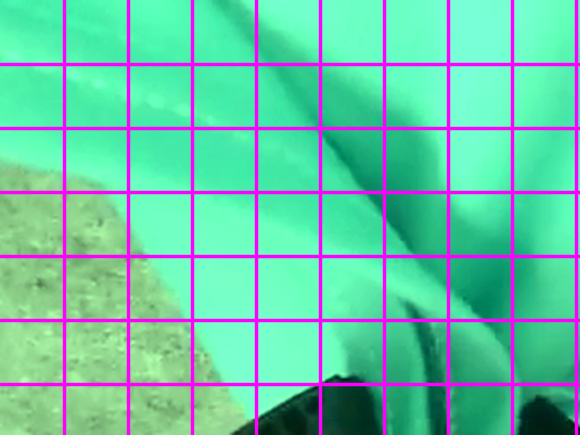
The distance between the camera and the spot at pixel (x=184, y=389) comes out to 6.4 in.
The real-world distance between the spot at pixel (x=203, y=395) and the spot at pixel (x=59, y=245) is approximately 1.4 in.
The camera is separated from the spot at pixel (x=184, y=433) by 6.6 in.
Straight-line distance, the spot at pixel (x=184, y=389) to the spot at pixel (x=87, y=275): 1.0 in.
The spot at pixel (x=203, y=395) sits 6.4 in from the camera.
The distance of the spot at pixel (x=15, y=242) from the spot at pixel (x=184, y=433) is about 1.8 in.
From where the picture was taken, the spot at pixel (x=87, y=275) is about 6.1 in away.
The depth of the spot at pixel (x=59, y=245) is 6.0 in.
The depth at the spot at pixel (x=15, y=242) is 6.1 in.
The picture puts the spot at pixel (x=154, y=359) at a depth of 6.3 in.
